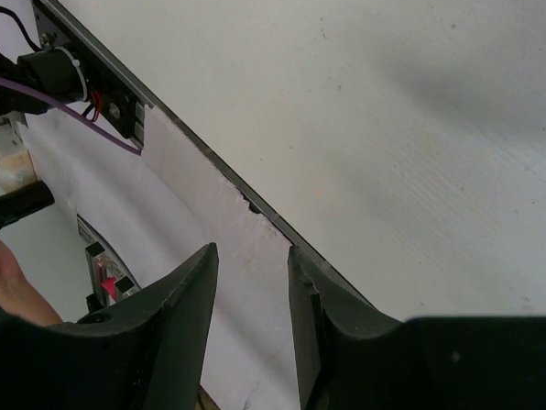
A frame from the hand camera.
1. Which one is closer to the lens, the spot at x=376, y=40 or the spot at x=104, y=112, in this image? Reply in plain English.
The spot at x=376, y=40 is the nearer one.
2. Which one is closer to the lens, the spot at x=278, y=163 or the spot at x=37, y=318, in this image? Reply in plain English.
The spot at x=278, y=163 is the nearer one.
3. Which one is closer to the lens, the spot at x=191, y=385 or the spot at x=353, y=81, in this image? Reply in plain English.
The spot at x=191, y=385 is the nearer one.
